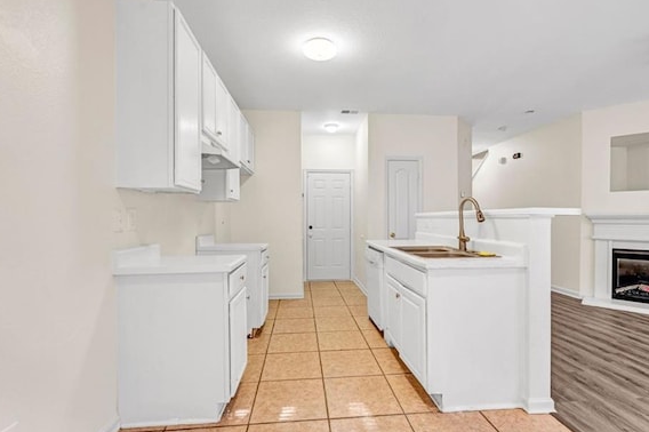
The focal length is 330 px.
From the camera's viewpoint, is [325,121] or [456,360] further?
[325,121]

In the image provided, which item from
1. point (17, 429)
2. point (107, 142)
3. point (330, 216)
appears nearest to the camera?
point (17, 429)

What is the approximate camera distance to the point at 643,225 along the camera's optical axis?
13.0 feet

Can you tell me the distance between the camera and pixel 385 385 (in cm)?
221

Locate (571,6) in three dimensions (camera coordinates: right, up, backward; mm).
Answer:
(1804, 1527, -2362)

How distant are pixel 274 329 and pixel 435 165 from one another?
133 inches

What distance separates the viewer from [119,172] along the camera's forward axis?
71.5 inches

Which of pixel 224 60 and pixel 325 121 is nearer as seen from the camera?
pixel 224 60

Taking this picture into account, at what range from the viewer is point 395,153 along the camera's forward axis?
16.2 feet

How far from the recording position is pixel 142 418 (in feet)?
5.94

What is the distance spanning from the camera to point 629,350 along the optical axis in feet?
8.92

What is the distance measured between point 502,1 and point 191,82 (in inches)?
87.0

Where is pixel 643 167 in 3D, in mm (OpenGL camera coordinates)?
(4454, 676, -4464)

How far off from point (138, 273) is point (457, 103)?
4.26 meters

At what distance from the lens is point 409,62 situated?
3242 millimetres

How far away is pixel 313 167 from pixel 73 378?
193 inches

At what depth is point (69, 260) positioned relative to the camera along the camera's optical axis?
4.82 ft

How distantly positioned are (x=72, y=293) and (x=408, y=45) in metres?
3.01

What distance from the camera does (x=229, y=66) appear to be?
11.0 ft

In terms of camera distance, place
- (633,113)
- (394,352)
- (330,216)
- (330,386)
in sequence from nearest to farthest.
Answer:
(330,386), (394,352), (633,113), (330,216)

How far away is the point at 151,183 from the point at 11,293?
0.79m

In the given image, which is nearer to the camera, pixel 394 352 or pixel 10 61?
pixel 10 61

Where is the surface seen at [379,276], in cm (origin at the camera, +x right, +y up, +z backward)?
(53, -58, -311)
